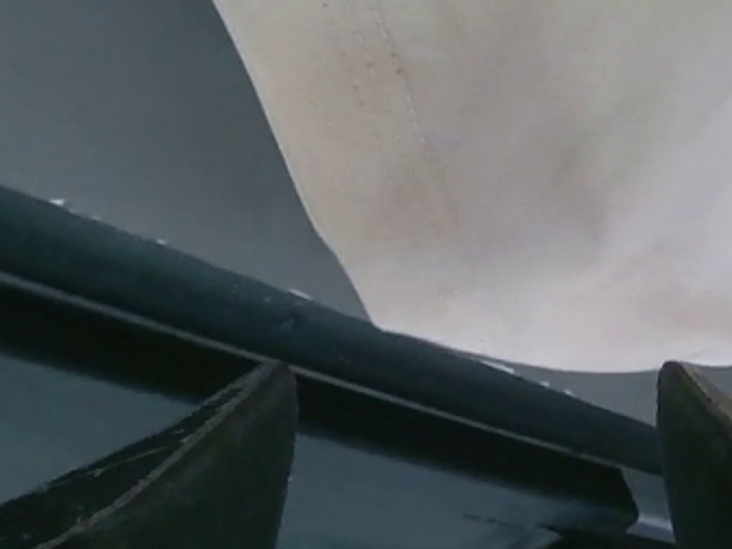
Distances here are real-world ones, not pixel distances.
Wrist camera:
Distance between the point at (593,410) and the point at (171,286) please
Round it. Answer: 12 centimetres
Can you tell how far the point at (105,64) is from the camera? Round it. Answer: 14 centimetres
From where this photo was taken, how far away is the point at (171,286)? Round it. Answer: 19 centimetres
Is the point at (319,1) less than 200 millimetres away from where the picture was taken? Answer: yep
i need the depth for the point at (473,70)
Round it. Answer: 14 centimetres
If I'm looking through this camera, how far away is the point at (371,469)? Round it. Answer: 23 centimetres
